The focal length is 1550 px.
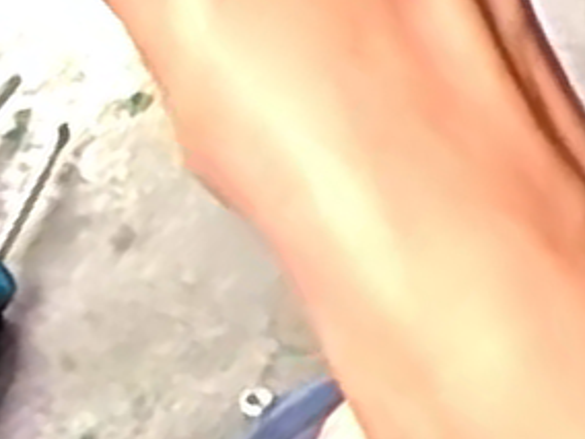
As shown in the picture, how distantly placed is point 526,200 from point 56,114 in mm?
452

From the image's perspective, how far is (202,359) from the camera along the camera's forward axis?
475 millimetres

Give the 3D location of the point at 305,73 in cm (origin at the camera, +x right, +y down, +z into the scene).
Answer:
(0.2, -1.7, 18.3)

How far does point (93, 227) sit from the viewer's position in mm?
542

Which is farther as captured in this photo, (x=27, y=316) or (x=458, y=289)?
(x=27, y=316)

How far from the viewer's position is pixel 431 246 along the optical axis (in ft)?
0.567

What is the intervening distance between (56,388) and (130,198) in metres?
0.106

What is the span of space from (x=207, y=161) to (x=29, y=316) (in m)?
0.327

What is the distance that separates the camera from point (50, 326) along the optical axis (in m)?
0.497

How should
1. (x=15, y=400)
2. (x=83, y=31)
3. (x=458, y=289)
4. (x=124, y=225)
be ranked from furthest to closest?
(x=83, y=31) > (x=124, y=225) > (x=15, y=400) > (x=458, y=289)

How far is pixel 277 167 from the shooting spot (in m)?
0.181

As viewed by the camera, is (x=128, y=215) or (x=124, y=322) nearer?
(x=124, y=322)

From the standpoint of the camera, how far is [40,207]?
1.827 feet

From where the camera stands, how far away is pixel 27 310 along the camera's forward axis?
1.655 ft

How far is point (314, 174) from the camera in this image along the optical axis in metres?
0.179

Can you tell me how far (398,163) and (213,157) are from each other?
2.3 cm

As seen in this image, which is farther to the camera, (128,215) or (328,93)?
(128,215)

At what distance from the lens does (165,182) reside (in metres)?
0.562

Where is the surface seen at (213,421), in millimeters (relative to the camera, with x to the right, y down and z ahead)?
(-23, 58, 449)

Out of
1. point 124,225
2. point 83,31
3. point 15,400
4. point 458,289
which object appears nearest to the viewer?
point 458,289

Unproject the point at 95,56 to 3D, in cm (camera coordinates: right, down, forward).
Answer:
(-8.1, -6.7, 65.0)

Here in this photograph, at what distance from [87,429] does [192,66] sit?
28.2 centimetres
